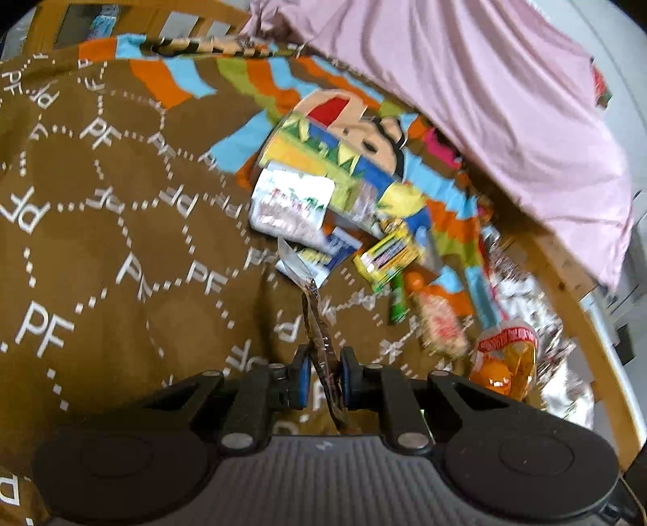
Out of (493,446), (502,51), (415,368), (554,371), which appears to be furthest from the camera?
(502,51)

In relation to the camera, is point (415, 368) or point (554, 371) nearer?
point (415, 368)

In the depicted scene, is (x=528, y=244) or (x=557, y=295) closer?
(x=557, y=295)

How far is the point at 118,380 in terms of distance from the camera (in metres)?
0.11

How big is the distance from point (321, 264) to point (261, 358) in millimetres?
132

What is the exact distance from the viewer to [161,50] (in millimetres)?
322

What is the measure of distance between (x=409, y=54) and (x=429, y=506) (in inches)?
39.70

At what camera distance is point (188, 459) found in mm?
49

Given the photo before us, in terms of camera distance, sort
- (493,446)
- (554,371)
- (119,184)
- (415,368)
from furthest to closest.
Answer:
(554,371) → (415,368) → (119,184) → (493,446)

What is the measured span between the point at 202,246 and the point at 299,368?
15.4 cm

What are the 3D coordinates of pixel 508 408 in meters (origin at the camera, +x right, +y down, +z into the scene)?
(0.051, 0.035, 0.067)

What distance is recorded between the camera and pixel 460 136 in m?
0.74

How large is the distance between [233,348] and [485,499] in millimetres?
178

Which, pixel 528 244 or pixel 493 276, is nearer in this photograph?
pixel 493 276

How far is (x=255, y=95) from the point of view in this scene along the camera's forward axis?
1.469 ft

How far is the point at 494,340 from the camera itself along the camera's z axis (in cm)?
20.2

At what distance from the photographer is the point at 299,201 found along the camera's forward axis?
1.208ft

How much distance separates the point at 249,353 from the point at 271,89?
0.54 m

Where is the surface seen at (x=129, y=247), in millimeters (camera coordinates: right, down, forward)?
(-119, -21, 153)

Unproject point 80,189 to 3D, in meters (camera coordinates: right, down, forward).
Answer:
(-0.161, -0.060, 0.141)

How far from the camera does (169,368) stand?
14.3 centimetres

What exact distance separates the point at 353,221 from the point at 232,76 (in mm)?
331

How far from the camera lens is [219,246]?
240mm
